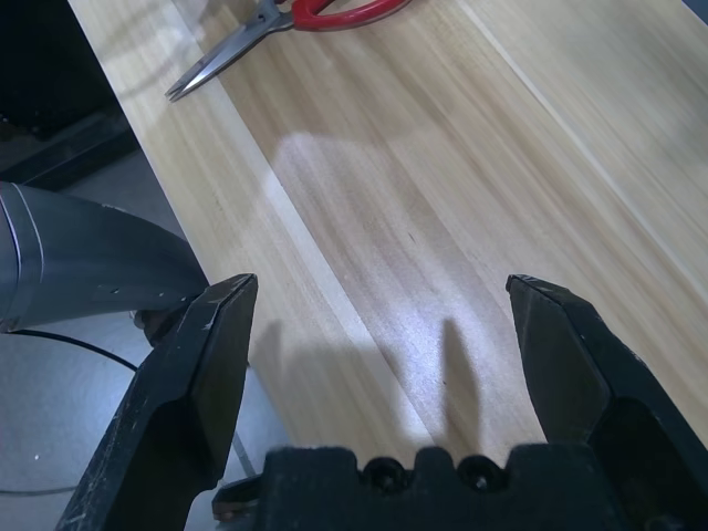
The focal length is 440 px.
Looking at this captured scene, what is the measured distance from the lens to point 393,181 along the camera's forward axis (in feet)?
0.705

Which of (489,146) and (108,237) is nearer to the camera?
(489,146)

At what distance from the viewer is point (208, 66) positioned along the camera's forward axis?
0.234m

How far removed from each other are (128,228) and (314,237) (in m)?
0.219

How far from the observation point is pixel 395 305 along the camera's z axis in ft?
0.649

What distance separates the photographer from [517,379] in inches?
7.33

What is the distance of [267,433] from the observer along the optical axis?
2.427ft

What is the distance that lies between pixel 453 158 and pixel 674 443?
16.9cm

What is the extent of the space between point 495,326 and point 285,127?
0.142 m

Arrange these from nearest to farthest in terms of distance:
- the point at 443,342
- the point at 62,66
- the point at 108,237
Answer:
the point at 443,342
the point at 108,237
the point at 62,66

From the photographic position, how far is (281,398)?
0.190 m

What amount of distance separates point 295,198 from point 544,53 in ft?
0.496

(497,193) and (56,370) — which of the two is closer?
(497,193)

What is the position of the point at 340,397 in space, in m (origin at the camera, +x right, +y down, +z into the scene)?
(-0.004, 0.058, 0.188)

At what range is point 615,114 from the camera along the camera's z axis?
0.217m

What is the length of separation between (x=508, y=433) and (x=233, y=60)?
0.751 ft

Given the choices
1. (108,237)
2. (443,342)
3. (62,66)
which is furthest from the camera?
(62,66)

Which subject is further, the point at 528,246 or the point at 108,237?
the point at 108,237

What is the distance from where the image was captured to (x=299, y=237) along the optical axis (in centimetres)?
20.9

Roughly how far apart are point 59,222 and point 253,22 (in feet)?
0.616

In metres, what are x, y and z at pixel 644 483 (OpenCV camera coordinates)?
(0.049, 0.037, 0.072)

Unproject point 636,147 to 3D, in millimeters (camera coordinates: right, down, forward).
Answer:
(138, -56, 211)

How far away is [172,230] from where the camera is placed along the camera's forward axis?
2.765 feet
